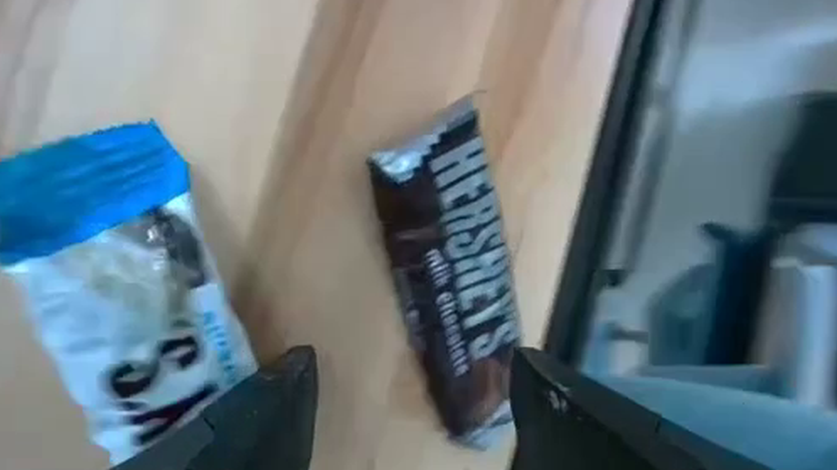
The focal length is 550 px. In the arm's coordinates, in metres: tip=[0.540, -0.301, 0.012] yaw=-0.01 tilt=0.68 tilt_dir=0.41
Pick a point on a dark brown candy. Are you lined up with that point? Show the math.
Dark brown candy: at (435, 194)
Where the gripper would land if it went straight down: (366, 359)
Gap right in the picture ~ 0.010 m
Gap up in the picture ~ 0.036 m
Picture right, in the arm's axes = (cos(yaw), sin(yaw)) = (cos(-0.01), sin(-0.01)) = (1.000, -0.010)
Picture up, in the arm's axes = (-sin(yaw), cos(yaw)) = (0.010, 1.000)
Move = gap right * picture right + gap up * picture up = 0.010 * (1.000, -0.010) + 0.036 * (0.010, 1.000) = (0.010, 0.036) m
Target = tip + move = (0.540, -0.301) + (0.010, 0.036) = (0.550, -0.265) m
Length of the move = sqrt(0.010**2 + 0.036**2) = 0.037 m
Lined up (within 0.02 m)? 0.037 >= 0.02, so no
